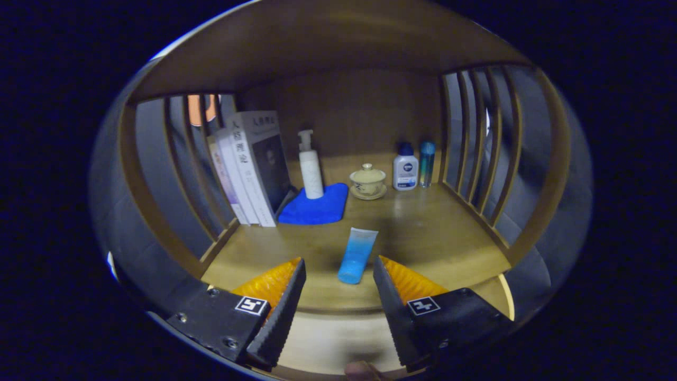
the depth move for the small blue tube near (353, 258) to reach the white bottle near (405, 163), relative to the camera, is farther
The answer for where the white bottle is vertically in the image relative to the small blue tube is up.
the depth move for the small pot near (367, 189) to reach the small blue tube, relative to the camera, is closer
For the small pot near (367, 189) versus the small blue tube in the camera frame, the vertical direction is up.
